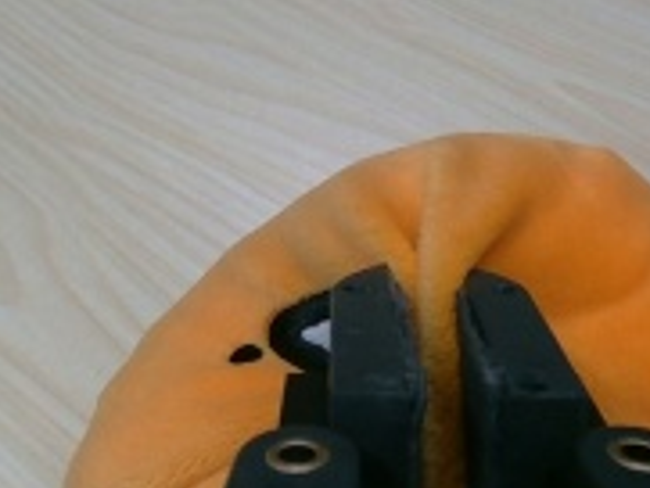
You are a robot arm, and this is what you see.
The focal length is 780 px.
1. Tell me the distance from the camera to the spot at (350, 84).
30.2 centimetres
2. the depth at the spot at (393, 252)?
12.7 centimetres
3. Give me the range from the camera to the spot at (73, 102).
30.8 centimetres
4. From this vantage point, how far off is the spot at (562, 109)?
28.6 centimetres
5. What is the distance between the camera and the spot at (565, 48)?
30.5 centimetres
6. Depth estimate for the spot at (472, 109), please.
29.0 centimetres
